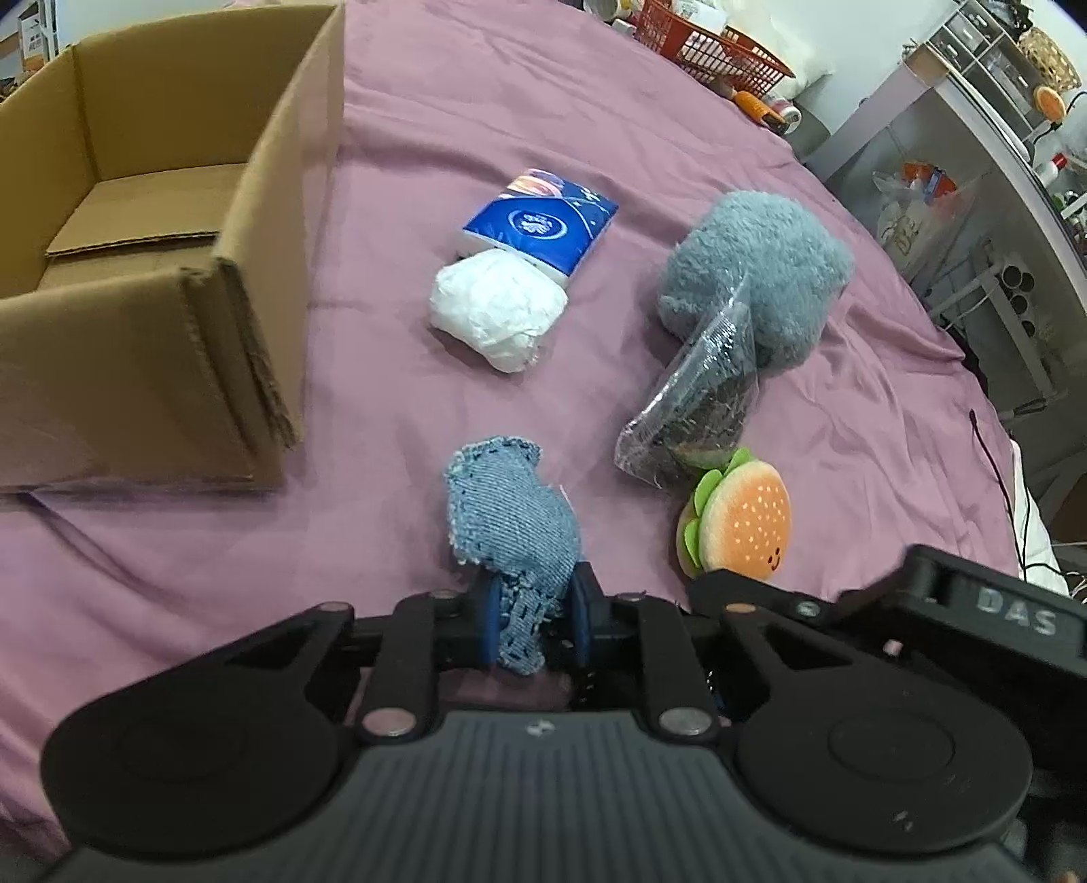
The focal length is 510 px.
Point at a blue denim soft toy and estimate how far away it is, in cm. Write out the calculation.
Location: (509, 519)
Opposite edges: (483, 440), (542, 623)
Size in the image = √((542 - 483)² + (623 - 440)²) = 192 px
Physical size ≈ 5.1 cm
Distance = focal length · physical size / size in the image = 510 · 5.1 / 192 = 13.5 cm
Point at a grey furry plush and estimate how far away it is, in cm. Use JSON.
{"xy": [753, 278], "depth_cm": 16.6}
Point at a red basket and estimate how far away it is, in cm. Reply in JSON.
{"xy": [713, 50], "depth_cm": 41.9}
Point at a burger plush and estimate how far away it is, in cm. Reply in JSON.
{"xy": [744, 519], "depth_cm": 17.3}
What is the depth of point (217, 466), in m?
0.114
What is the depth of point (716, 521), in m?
0.171
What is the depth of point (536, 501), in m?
0.134
